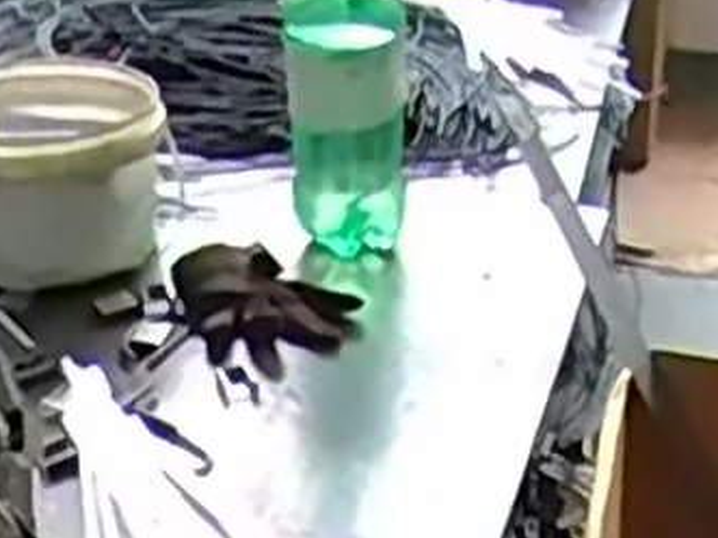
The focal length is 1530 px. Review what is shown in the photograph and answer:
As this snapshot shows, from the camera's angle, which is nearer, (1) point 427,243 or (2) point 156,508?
(2) point 156,508

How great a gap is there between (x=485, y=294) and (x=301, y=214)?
0.219 metres

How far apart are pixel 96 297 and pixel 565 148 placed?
2.063 ft

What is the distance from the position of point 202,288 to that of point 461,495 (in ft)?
1.180

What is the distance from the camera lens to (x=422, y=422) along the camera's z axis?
1264 mm

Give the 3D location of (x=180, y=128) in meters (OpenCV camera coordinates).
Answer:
(-0.201, -0.158, 1.769)

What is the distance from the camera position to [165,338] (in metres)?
1.323

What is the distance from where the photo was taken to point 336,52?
1413 millimetres

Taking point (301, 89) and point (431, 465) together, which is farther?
point (301, 89)

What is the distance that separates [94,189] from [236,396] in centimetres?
26.0

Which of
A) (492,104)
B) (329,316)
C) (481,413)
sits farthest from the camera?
(492,104)

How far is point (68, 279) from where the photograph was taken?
1432 millimetres

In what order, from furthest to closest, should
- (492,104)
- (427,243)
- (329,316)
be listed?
1. (492,104)
2. (427,243)
3. (329,316)

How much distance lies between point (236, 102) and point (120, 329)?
1.712 ft

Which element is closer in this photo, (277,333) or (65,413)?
(65,413)

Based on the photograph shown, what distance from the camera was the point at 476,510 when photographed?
1.130 m

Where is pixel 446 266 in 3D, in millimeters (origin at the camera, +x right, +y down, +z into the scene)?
(93, -2, 1618)

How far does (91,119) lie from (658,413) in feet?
2.063

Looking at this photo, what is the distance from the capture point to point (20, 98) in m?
1.550

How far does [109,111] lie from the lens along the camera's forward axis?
151.1 centimetres

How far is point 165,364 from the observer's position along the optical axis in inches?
50.67

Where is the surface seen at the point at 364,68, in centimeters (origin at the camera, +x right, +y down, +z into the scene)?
(0.6, -18.2, 140.7)

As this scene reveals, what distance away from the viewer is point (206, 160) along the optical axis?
67.47 inches
